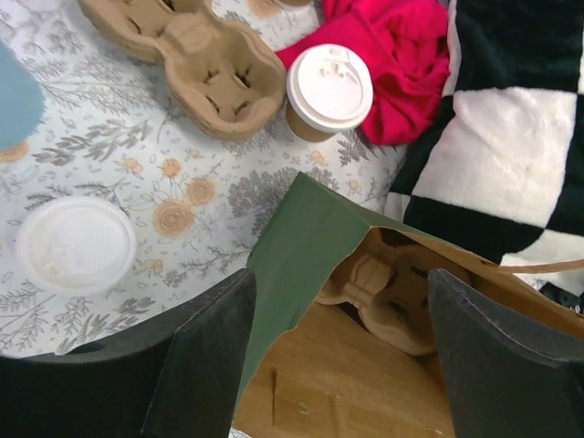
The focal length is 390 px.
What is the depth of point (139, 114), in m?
0.417
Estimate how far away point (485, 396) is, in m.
0.089
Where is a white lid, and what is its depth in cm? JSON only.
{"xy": [78, 242], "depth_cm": 36.1}
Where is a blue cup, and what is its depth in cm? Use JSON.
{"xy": [2, 99], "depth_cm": 32.3}
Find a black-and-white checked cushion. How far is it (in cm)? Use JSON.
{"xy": [542, 178], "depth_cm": 40.9}
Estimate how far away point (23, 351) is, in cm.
35.5
